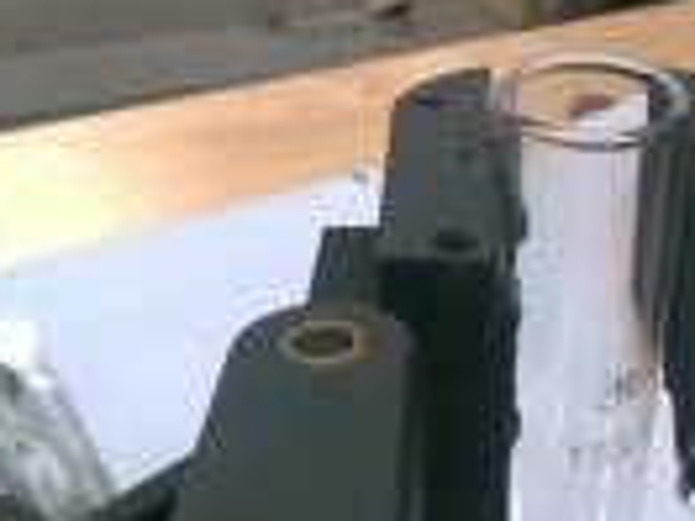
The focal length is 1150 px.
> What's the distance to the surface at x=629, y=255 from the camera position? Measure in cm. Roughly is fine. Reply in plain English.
That's 9 cm.
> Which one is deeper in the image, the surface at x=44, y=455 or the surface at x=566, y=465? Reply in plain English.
The surface at x=44, y=455 is further.
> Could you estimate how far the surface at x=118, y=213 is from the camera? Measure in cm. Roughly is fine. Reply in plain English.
About 42 cm from the camera.
